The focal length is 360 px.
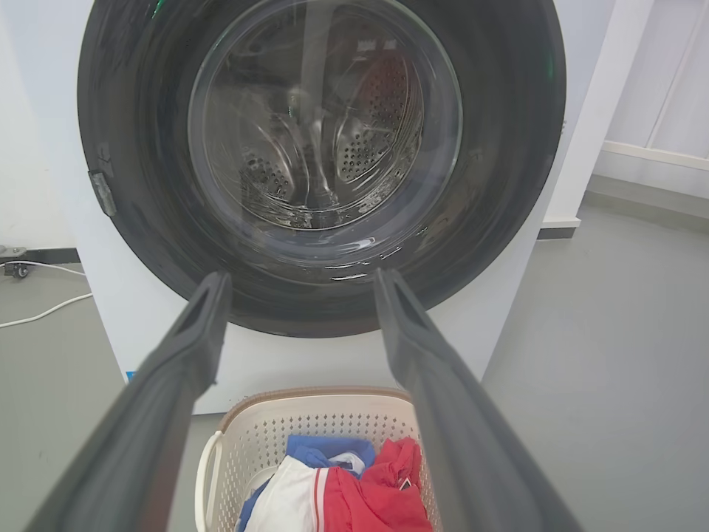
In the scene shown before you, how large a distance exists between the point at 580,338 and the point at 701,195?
3.572 ft

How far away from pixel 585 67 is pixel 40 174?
1146 millimetres

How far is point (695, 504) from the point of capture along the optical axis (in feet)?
1.912

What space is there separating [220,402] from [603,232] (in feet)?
4.622

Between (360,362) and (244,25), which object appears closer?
(244,25)

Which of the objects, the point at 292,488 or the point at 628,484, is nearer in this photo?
the point at 292,488

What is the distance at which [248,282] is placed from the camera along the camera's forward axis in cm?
44.2

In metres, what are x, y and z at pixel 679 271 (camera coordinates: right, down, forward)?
(0.994, 0.017, 1.171)

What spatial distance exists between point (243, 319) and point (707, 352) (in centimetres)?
104.8

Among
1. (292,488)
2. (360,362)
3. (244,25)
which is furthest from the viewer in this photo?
(360,362)

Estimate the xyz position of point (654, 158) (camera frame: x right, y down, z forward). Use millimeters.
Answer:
(1228, -442, 1550)

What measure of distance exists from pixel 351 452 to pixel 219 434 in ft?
0.655

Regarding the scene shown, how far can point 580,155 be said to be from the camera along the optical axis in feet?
3.859

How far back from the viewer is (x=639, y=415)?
720 millimetres

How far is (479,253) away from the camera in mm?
460

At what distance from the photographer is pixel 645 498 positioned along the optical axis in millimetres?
587

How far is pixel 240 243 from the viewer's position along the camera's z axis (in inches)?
17.36

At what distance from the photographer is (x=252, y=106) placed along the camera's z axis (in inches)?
15.42

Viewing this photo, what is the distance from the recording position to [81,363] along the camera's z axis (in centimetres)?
70.1

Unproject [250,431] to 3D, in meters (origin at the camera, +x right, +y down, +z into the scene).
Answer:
(-0.148, 0.235, 0.507)

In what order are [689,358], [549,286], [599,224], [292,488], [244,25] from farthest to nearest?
[599,224]
[549,286]
[689,358]
[292,488]
[244,25]

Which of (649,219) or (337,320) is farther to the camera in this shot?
(649,219)

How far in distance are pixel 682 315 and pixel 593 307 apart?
22.3cm
